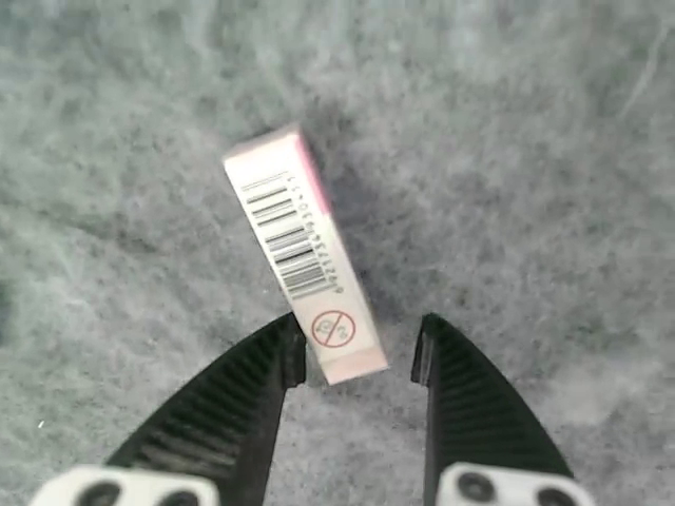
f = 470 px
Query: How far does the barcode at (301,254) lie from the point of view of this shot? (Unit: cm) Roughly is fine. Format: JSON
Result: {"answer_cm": 11}
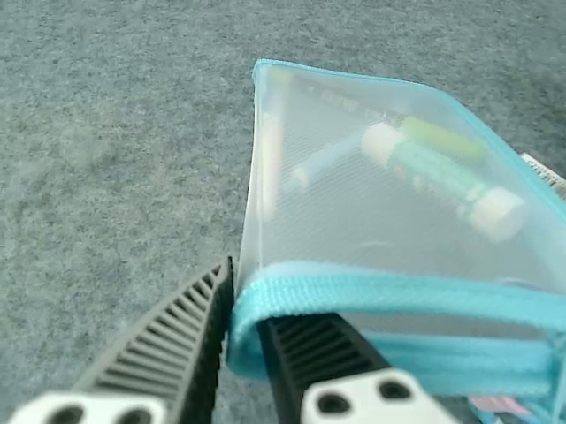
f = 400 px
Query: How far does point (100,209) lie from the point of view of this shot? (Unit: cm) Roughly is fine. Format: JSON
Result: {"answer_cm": 22}
